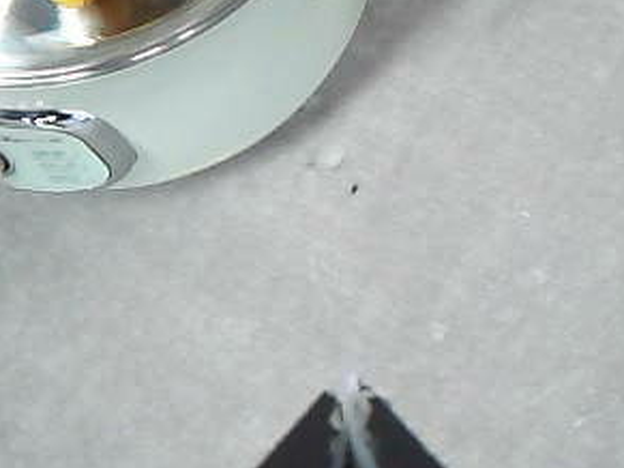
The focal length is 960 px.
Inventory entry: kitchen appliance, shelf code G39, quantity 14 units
Depth check: which is nearer the camera, the surface at <273, 376> or the pot seen at <149, 93>? The pot seen at <149, 93>.
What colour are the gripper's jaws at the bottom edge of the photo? The gripper's jaws are mostly black.
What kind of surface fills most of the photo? Most of the photo shows a plain grey surface with a few small marks and specks.
Depth estimate for the surface at <114, 436>, please. Approx. 43.6cm.
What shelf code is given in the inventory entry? Shelf code G39
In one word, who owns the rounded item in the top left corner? Unknown
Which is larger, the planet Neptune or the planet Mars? Neptune is much larger than Mars.
